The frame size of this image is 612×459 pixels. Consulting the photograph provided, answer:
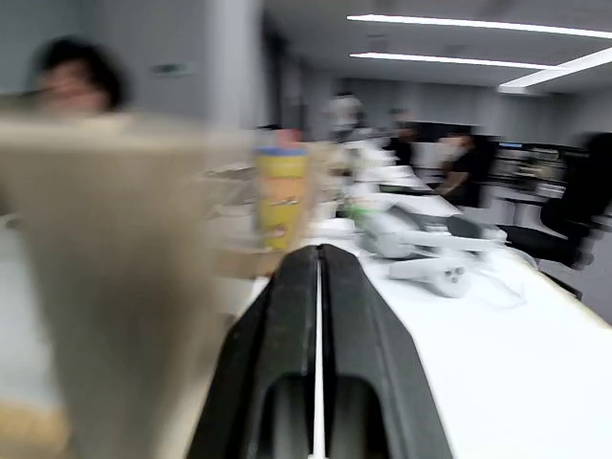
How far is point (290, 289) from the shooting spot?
2.70 inches

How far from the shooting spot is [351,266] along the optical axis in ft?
0.254

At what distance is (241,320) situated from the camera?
6.5 centimetres

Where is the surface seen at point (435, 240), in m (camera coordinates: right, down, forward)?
(0.241, -0.006, 0.556)

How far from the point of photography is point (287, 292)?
0.223 ft

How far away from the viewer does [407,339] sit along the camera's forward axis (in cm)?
6.2

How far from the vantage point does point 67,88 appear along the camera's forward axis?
93.8 cm

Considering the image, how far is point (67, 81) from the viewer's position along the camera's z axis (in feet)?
3.059

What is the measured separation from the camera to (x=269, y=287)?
72 millimetres

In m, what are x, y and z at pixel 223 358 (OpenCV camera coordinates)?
(-0.018, 0.024, 0.061)

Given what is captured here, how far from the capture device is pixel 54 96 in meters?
0.940

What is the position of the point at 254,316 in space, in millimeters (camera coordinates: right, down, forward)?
(-12, 16, 65)
